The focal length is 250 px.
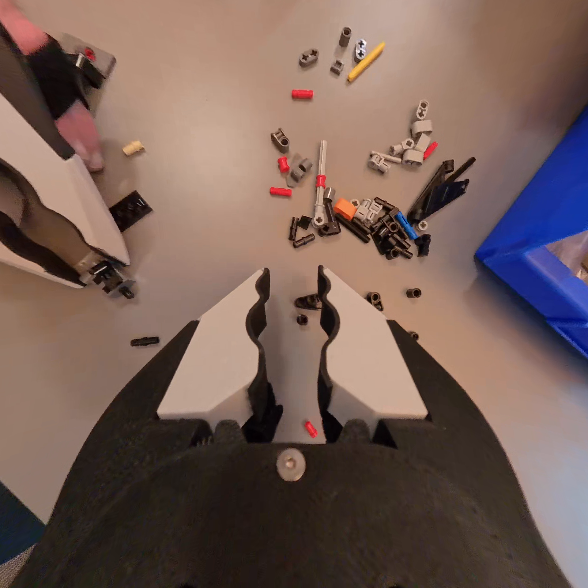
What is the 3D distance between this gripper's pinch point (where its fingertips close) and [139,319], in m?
0.110

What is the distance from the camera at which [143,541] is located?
0.040 metres

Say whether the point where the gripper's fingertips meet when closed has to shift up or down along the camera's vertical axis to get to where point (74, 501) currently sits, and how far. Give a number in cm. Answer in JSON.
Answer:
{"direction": "down", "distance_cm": 5.5}

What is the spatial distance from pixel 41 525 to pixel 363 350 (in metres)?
0.422

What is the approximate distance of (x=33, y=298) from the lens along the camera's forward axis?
0.159 m

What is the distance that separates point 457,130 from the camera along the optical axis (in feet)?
0.641

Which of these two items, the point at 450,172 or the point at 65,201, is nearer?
the point at 65,201

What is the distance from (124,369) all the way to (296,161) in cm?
18.6

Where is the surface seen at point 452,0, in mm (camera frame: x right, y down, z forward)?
(127, -235, 198)

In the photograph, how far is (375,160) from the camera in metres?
0.181

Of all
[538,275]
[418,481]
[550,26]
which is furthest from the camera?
[550,26]

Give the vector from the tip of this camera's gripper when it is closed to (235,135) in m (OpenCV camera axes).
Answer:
(-0.042, -0.099, 0.024)

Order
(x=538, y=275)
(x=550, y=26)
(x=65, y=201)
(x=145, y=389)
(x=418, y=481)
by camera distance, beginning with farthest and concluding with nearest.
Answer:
(x=550, y=26) > (x=538, y=275) > (x=65, y=201) > (x=145, y=389) > (x=418, y=481)

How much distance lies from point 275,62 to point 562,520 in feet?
1.360

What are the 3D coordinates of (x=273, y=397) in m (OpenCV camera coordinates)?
(-0.014, 0.072, 0.173)

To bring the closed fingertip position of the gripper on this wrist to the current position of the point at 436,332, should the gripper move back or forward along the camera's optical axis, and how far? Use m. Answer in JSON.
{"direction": "forward", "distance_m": 0.036}

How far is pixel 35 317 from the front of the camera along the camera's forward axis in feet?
0.521

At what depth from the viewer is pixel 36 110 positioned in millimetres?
102

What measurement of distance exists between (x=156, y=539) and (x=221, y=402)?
27 mm

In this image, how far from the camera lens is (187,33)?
0.573 feet

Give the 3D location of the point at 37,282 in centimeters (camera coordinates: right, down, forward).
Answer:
(-16.6, -0.7, 16.0)

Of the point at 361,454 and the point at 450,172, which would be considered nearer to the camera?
the point at 361,454

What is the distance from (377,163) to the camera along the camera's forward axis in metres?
0.181

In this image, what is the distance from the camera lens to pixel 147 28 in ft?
0.564

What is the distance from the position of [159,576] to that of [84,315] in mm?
174

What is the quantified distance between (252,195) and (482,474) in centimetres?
18.0

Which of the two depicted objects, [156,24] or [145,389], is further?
[156,24]
